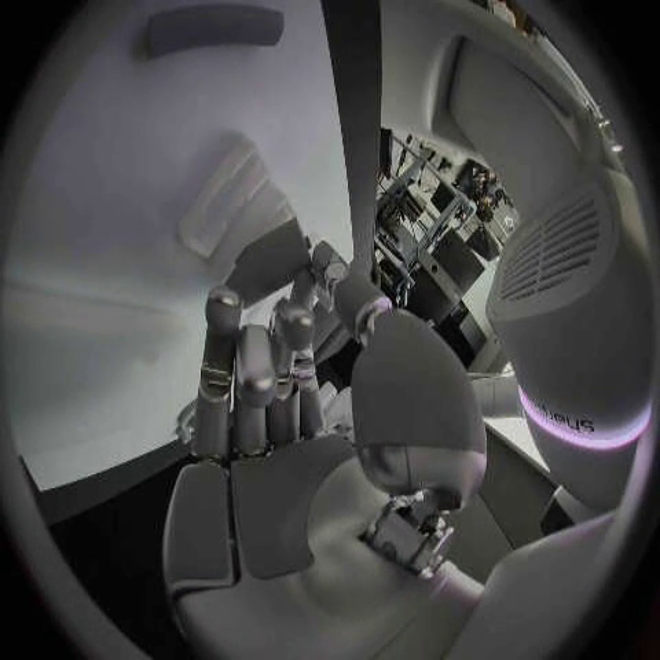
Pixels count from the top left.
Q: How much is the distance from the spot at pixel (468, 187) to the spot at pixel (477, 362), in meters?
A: 2.579
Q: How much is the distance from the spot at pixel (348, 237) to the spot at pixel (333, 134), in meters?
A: 0.152
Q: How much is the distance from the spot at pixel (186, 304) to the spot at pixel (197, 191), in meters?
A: 0.066
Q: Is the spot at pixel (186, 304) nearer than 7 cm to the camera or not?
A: No.
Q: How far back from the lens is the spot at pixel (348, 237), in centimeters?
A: 25.7
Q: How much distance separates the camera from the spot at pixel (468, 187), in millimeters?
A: 1864
